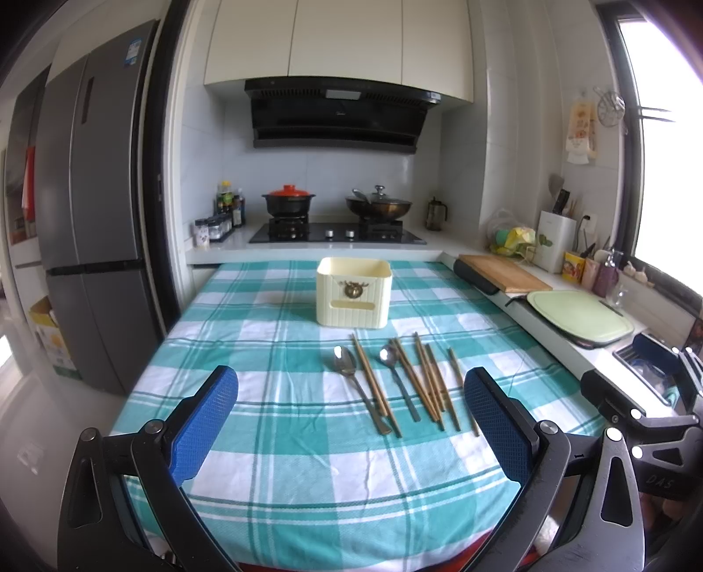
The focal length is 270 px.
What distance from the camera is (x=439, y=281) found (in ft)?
2.928

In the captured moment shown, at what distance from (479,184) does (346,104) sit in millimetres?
748

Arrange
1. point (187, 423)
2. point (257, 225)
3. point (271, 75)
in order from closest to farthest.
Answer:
point (187, 423), point (271, 75), point (257, 225)

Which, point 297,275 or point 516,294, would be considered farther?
point 297,275

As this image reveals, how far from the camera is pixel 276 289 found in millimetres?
777

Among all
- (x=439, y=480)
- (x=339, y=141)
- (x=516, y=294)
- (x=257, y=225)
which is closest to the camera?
(x=439, y=480)

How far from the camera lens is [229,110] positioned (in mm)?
1166

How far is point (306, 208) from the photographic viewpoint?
1.205 meters

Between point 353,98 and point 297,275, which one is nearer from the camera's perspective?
point 297,275

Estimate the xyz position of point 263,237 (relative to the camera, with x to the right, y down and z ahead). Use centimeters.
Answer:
(-36.5, -22.9, 110.3)

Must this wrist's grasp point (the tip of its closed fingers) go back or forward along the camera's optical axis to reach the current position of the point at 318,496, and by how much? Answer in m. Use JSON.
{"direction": "forward", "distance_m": 0.117}

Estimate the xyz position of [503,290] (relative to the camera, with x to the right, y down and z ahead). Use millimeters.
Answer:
(436, -3, 681)

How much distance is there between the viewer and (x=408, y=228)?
4.903ft

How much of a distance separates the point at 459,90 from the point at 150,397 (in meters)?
1.560

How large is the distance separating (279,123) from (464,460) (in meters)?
1.439

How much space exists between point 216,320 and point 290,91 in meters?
1.013

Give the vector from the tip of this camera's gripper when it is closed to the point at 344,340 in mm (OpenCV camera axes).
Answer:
(-9, 68, 434)

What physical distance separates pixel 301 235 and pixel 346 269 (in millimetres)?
561

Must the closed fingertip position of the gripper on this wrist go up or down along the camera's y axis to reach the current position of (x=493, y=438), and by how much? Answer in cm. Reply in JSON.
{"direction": "down", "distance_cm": 1.9}

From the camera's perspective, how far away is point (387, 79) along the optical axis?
0.917 meters

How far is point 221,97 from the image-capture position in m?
1.014

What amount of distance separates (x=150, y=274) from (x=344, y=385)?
2.941ft

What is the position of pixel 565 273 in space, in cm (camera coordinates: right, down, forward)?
(89.7, -7.6, 86.3)

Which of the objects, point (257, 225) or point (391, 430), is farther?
point (257, 225)

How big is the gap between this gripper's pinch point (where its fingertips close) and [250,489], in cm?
25.9

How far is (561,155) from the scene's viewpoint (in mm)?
857

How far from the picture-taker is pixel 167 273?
2.825 feet
